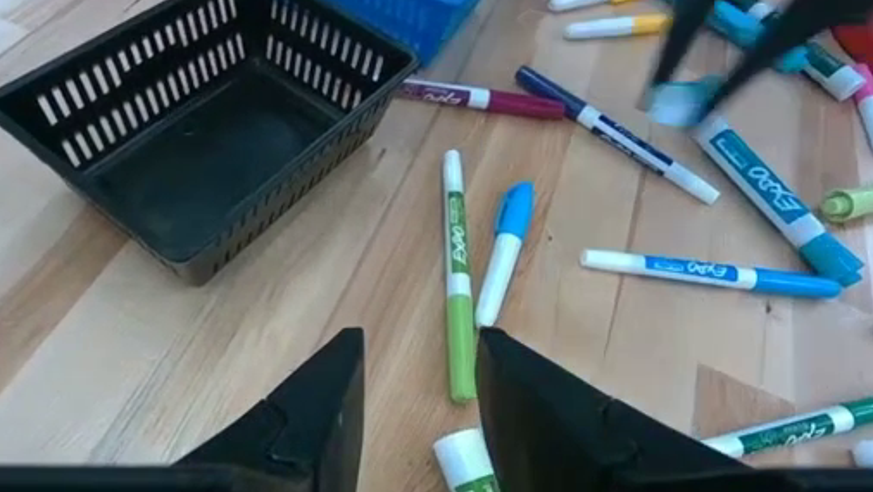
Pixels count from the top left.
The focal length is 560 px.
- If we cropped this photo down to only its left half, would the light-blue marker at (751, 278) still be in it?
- No.
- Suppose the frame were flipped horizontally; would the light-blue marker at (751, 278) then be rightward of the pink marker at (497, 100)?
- No.
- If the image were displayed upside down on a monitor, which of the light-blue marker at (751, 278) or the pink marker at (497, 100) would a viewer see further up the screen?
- The light-blue marker.
